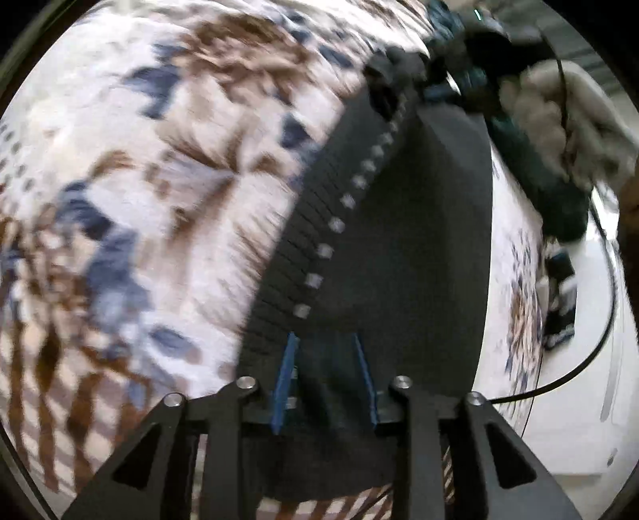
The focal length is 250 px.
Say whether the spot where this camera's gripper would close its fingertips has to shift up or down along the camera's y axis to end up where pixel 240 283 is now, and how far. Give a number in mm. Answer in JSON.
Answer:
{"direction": "up", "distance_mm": 28}

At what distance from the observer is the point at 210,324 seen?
4.66 inches

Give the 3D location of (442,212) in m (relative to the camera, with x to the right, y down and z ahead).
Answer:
(0.127, -0.061, 0.230)

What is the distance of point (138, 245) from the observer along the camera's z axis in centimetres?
10.1

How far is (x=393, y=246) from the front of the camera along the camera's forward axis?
0.191m

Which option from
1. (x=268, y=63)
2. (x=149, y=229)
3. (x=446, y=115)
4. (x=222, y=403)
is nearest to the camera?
(x=222, y=403)

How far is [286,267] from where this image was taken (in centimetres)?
14.5

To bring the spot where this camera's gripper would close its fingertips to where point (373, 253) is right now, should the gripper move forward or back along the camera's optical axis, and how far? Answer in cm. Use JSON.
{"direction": "forward", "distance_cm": 5.0}

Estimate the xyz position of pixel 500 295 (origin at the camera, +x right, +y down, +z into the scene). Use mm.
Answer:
(273, 37, 302)

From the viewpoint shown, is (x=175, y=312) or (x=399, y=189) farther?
(x=399, y=189)

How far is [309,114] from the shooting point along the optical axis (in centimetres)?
16.5

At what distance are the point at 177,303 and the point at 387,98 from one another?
253 millimetres

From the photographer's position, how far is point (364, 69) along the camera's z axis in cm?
20.6

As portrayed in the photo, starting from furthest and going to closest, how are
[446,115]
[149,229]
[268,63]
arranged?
[446,115], [268,63], [149,229]

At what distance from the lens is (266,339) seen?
13.2 centimetres

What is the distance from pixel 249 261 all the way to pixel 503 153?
598 millimetres

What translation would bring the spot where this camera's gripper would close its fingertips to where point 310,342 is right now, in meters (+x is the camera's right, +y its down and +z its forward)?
(-0.006, 0.009, 0.016)

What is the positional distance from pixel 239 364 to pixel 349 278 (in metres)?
0.091

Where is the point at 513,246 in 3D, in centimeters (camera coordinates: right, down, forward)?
(37.0, -4.7, 36.4)

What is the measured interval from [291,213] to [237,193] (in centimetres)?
3.6

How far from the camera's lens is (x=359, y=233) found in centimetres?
17.8

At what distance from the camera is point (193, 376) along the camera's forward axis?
10.9cm

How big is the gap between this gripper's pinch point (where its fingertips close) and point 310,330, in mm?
19

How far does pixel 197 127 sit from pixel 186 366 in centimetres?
13.9

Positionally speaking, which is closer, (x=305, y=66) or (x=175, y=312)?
(x=175, y=312)

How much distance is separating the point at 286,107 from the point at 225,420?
193mm
